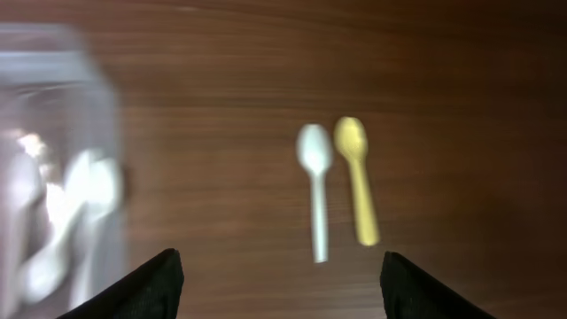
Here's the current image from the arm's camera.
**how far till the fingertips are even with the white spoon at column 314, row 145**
Roughly 26.1 cm

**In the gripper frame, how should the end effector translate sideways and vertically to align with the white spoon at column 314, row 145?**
3.9 cm to the right, 6.3 cm down

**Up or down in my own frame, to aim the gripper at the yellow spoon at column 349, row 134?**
Down

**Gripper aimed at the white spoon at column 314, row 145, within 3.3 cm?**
No

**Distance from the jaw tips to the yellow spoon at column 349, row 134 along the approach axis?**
Roughly 27.1 cm

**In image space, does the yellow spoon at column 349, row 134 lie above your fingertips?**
Yes

